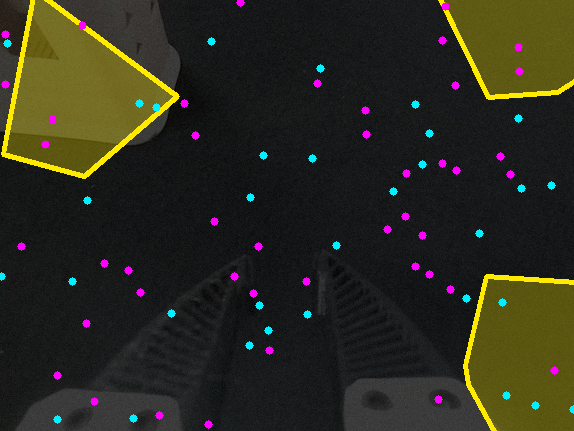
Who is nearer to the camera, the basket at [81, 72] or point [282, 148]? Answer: The basket at [81, 72] is the nearer one.
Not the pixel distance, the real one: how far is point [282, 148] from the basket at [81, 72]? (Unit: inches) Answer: approx 3.9 inches
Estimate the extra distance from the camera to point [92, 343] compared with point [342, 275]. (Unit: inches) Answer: 2.2 inches farther.
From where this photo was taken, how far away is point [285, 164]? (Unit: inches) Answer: About 8.3 inches.
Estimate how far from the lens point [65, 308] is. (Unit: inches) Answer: Looks like 7.2 inches.
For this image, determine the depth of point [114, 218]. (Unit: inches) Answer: Its depth is about 7.8 inches.
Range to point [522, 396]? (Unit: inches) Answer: About 6.9 inches from the camera.
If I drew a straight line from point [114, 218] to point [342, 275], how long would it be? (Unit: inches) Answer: My estimate is 5.0 inches.
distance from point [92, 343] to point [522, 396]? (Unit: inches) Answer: Approximately 7.3 inches.
